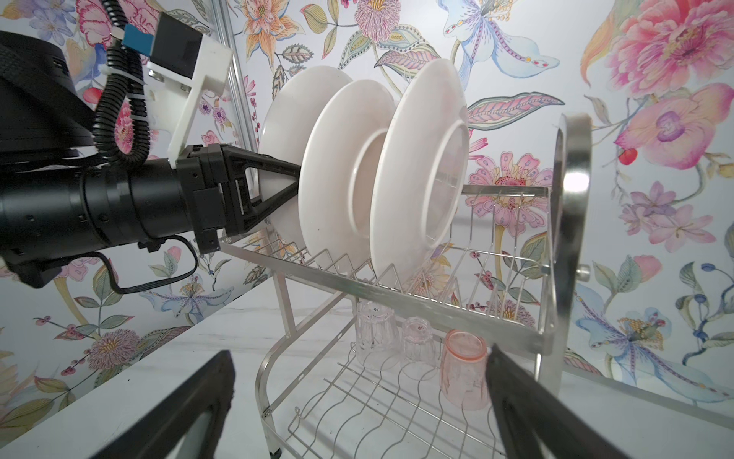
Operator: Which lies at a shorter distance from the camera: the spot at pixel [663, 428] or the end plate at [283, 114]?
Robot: The end plate at [283, 114]
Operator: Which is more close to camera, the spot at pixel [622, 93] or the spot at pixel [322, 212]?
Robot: The spot at pixel [322, 212]
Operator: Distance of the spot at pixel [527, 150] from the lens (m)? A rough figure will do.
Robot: About 0.44 meters
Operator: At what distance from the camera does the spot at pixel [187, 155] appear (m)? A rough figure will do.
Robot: About 0.18 meters
